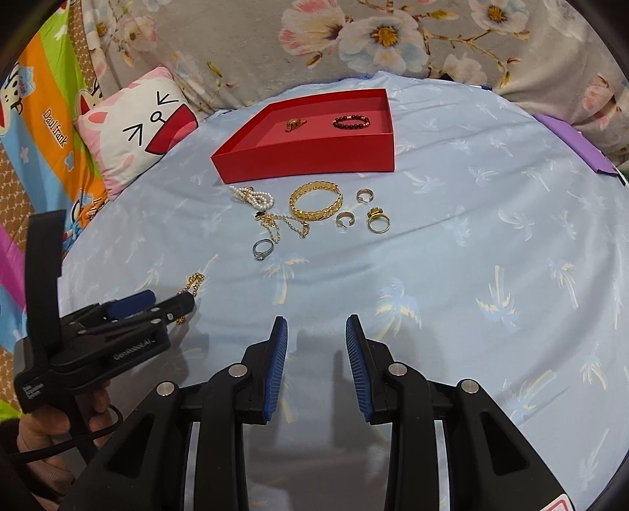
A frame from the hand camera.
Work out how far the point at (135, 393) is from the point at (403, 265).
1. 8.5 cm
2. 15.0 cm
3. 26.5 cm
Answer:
3
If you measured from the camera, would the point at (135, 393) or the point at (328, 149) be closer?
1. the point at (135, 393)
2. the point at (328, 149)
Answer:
1
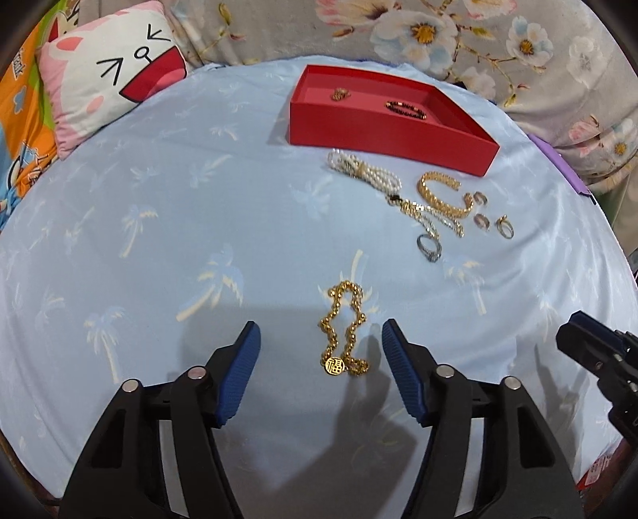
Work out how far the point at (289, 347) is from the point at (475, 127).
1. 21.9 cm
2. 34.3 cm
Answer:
2
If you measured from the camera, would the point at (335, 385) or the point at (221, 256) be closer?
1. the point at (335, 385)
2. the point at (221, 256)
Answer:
1
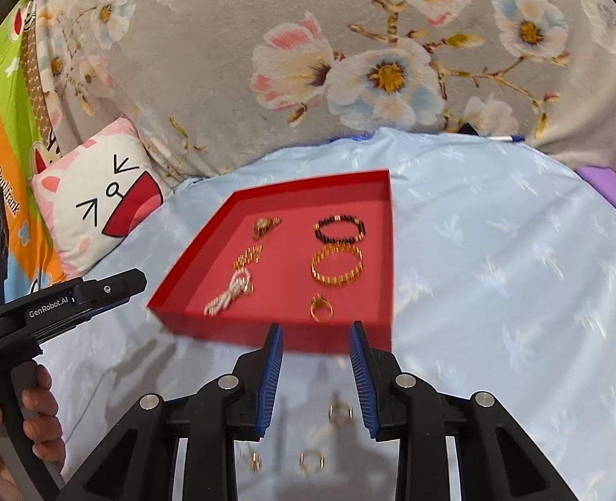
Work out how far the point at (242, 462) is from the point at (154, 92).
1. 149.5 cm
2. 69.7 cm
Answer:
2
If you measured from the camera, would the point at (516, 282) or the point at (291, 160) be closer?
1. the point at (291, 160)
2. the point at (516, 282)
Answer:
2
